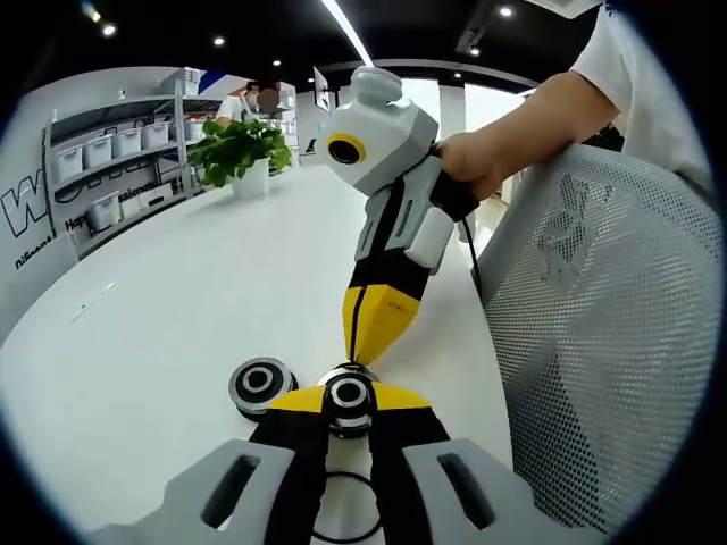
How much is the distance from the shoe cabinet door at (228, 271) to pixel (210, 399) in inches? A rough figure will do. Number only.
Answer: Not found
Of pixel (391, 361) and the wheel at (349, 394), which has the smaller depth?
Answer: wheel at (349, 394)
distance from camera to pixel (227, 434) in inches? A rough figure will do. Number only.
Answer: 4
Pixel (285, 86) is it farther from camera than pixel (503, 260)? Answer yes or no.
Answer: Yes
